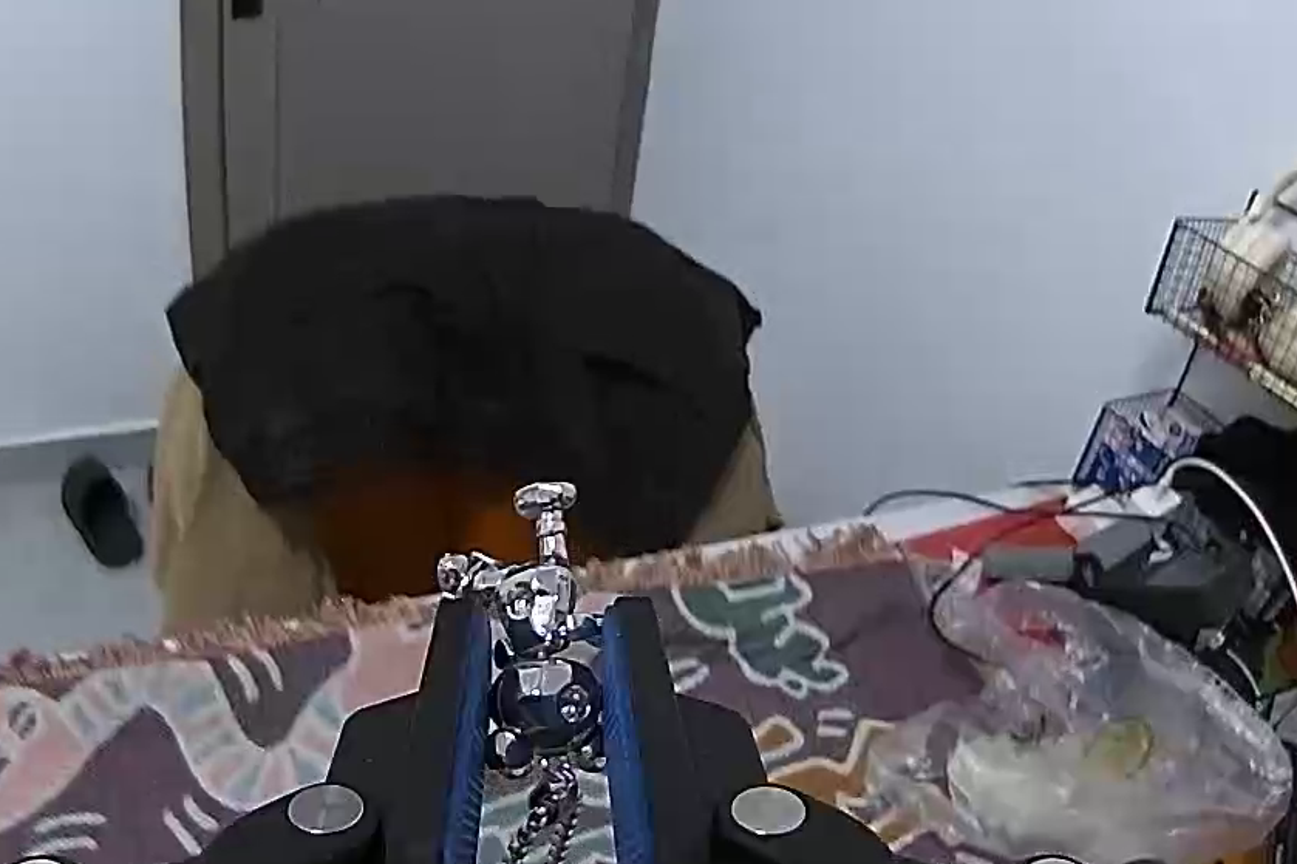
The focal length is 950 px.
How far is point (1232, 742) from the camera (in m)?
0.42
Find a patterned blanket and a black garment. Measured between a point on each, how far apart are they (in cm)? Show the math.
Patterned blanket: at (113, 759), depth ≈ 48.5 cm
Black garment: at (517, 340), depth ≈ 76.4 cm
Offset across the image ≈ 34.2 cm
Depth offset = 76.4 - 48.5 = 27.9 cm
Distance = sqrt(offset across the image^2 + depth offset^2) = sqrt(34.2^2 + 27.9^2) = 44.1 cm
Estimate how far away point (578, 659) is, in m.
0.12
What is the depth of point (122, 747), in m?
0.49
